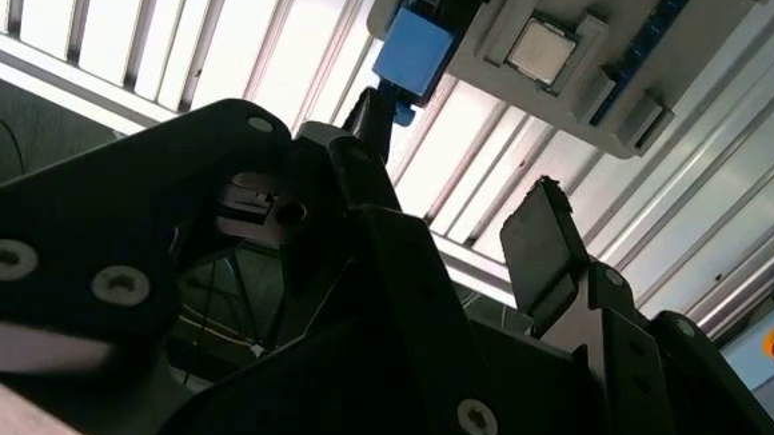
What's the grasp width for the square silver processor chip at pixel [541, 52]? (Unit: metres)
0.032 metres
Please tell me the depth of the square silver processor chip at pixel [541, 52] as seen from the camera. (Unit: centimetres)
33.1 centimetres
